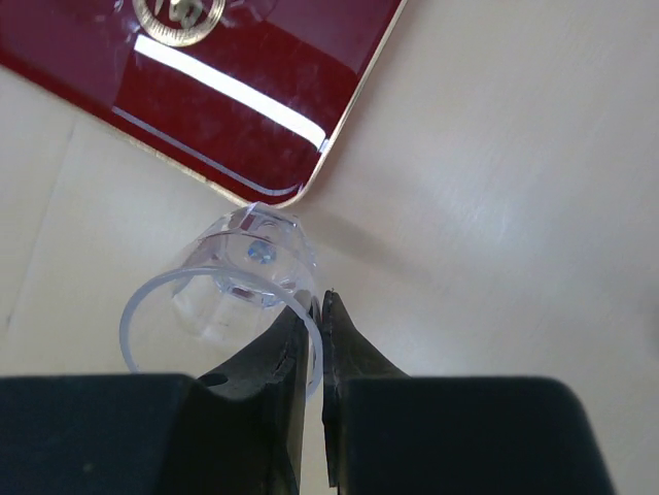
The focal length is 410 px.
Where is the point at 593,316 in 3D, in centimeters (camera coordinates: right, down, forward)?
(15.1, 3.8, 23.3)

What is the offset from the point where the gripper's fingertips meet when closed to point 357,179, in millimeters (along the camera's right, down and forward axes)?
(20, -60, 85)

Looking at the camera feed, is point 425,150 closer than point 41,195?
Yes

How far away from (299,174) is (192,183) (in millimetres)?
70

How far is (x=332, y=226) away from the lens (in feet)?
0.792

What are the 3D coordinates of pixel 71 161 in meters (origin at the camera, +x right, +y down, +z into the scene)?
(-0.164, -0.056, 0.254)

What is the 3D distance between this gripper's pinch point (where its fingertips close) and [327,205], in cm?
10.1

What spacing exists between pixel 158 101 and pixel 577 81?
0.758 ft

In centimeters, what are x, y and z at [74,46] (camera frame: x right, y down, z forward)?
(-15.1, -11.9, 23.6)

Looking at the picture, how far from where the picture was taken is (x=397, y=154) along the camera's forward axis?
229mm

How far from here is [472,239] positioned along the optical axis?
0.764ft

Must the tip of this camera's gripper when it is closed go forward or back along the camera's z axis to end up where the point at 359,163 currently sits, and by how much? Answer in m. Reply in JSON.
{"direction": "forward", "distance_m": 0.083}

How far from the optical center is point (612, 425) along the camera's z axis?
9.60 inches

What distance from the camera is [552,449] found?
0.030m

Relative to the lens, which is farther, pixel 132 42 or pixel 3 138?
pixel 3 138

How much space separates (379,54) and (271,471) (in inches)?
8.39

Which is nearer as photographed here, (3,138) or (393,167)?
(393,167)

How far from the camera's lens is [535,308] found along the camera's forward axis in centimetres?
23.6

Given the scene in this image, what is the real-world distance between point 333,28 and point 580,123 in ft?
0.462

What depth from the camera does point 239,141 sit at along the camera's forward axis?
23.4 centimetres

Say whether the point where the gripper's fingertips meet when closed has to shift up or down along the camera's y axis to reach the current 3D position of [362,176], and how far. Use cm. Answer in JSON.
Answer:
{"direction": "up", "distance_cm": 6.1}

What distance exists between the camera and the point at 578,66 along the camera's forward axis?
8.21 inches

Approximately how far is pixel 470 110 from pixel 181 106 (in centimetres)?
16.3

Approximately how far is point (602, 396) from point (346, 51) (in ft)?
0.819

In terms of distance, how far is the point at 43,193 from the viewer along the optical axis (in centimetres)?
26.1
